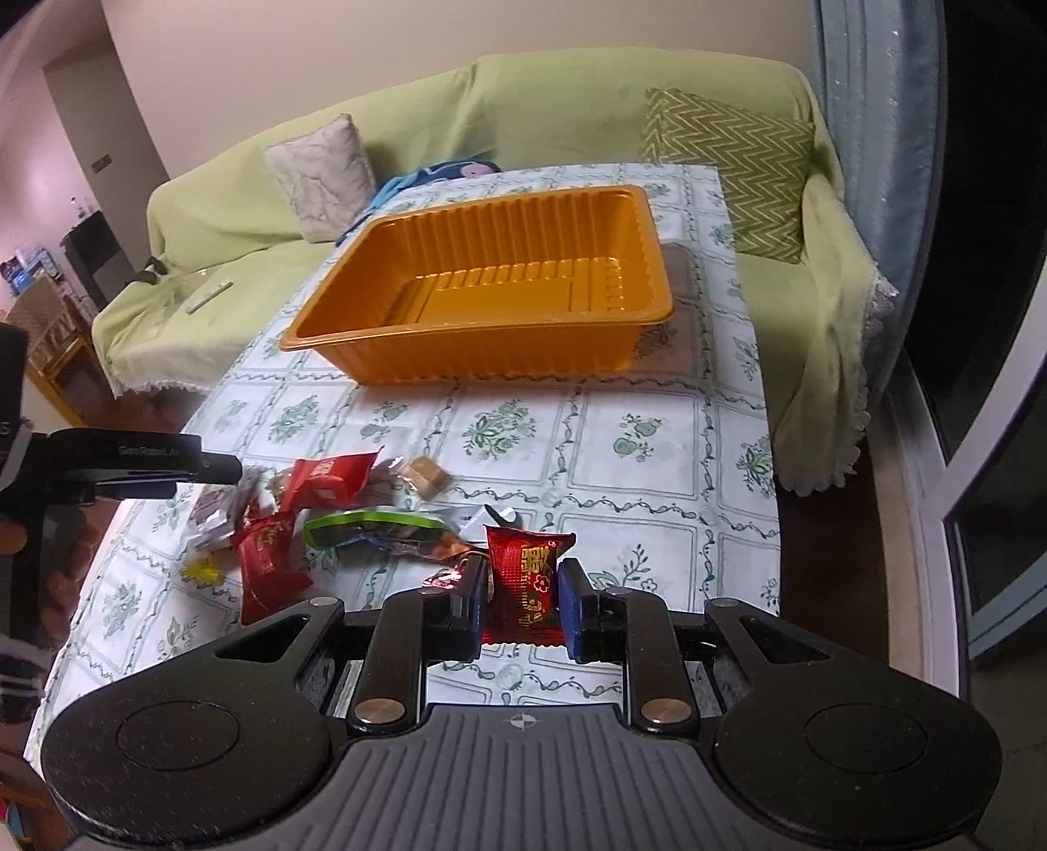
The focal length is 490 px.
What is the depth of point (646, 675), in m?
0.07
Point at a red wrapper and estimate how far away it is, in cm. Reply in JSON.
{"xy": [263, 544], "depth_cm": 25.2}
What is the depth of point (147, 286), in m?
1.75
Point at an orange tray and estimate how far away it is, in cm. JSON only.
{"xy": [536, 285], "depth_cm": 42.2}
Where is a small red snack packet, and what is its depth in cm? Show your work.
Position in the image: (521, 613)
Edge pixels: (525, 642), (531, 532)
Size in the image = sqrt((531 - 525)**2 + (642 - 532)**2) = 110 px
True size ~ 3.2 cm
Depth = focal length * true size / size in the image = 490 * 3.2 / 110 = 14.3 cm
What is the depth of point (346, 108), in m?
1.26
